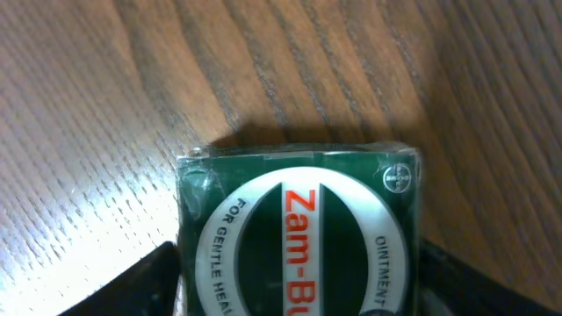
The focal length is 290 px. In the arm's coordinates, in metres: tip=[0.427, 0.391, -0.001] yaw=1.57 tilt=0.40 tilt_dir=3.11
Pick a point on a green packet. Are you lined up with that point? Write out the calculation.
Green packet: pixel (299, 211)
Going straight down, the gripper lands at: (277, 261)
Error right in the picture ≈ 0.005 m
Error up in the picture ≈ 0.022 m
Picture right, in the arm's axes = (cos(yaw), sin(yaw)) = (cos(1.57), sin(1.57)) = (0.001, 1.000)
Picture up, in the arm's axes = (-sin(yaw), cos(yaw)) = (-1.000, 0.001)
Move = error right * picture right + error up * picture up = 0.005 * (0.001, 1.000) + 0.022 * (-1.000, 0.001) = (-0.022, 0.005) m
New position = tip + move = (0.427, 0.391) + (-0.022, 0.005) = (0.405, 0.396) m
Length of the move = sqrt((-0.022)^2 + 0.005^2) = 0.023 m
Lined up (within 0.02 m)? 0.023 >= 0.02, so no
